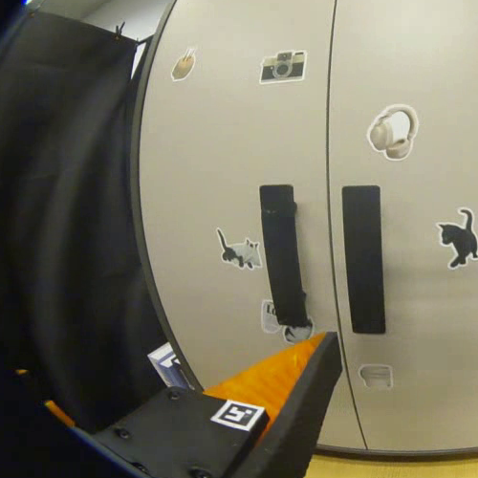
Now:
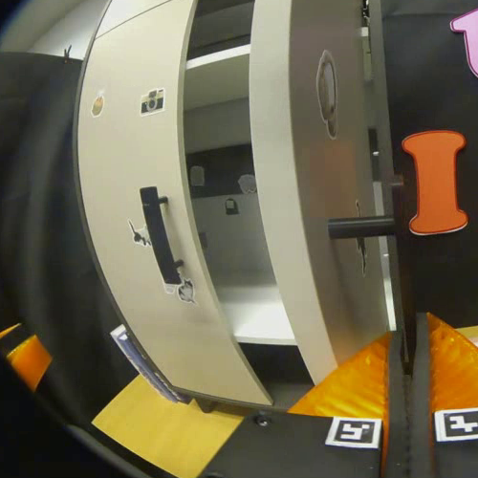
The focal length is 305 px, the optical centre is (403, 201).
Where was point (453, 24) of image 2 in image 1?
out of view
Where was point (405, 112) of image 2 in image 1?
out of view
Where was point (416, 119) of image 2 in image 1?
out of view
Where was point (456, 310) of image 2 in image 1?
out of view
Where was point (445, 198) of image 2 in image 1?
out of view
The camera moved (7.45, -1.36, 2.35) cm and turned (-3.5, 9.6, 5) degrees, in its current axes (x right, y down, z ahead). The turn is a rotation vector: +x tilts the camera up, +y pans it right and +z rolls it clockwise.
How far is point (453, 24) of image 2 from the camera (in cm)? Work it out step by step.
Same point in image 1: out of view, so can't triangulate
Depth by eye: about 28.7 cm
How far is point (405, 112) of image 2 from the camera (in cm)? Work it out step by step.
Same point in image 1: out of view, so can't triangulate
Depth by eye: about 30.6 cm
